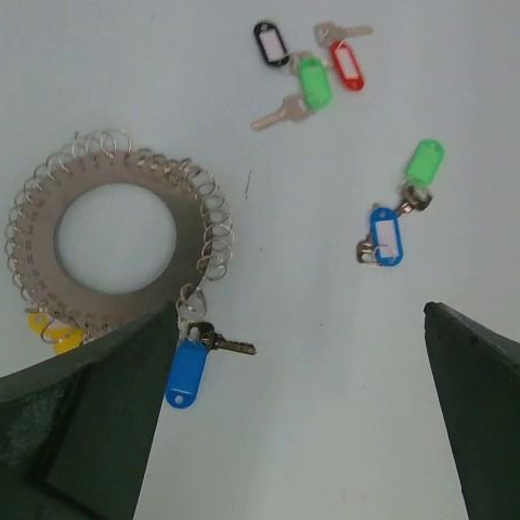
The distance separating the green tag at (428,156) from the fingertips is 25.5 cm.
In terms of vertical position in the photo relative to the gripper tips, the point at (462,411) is further down.
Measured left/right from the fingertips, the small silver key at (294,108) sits 0.5 cm to the left.
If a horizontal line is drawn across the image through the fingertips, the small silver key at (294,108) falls above it.
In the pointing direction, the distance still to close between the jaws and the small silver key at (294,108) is 24.3 cm.
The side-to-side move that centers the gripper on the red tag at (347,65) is 4.0 cm to the right.
